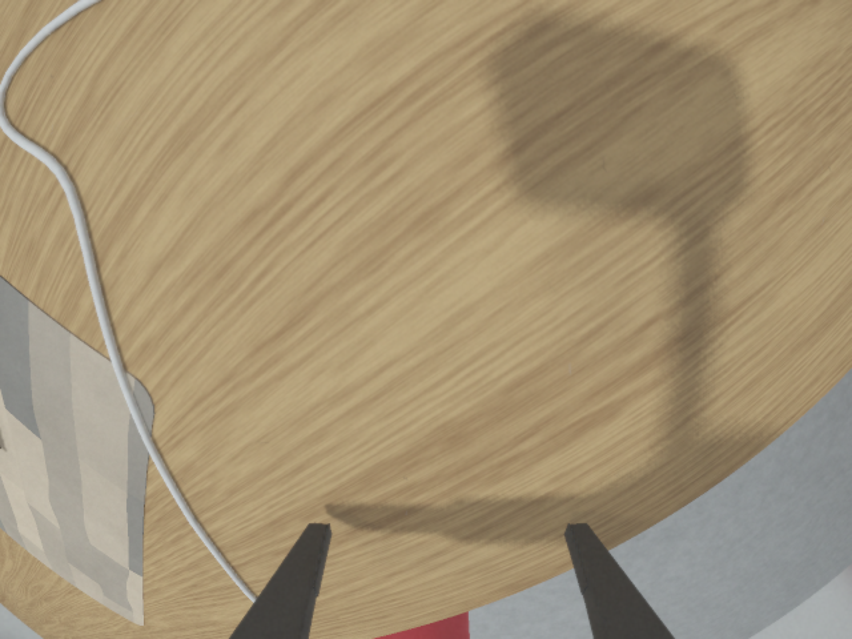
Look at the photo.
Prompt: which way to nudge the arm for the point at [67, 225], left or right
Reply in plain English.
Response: Confirmed: left.

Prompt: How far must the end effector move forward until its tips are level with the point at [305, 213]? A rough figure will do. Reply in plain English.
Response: Something like 8mm.

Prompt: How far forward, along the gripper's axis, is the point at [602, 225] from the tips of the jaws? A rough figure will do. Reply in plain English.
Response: 7mm from the fingertips.

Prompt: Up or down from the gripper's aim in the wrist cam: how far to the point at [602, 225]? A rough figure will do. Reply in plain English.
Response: 101mm up relative to the gripper axis.

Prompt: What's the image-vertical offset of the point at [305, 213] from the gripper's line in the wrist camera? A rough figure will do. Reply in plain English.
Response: That's 103mm up, gripper frame.

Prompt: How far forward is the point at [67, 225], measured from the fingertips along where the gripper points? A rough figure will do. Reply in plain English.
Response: About 9mm along the axis.

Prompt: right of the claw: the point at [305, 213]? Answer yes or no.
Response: no

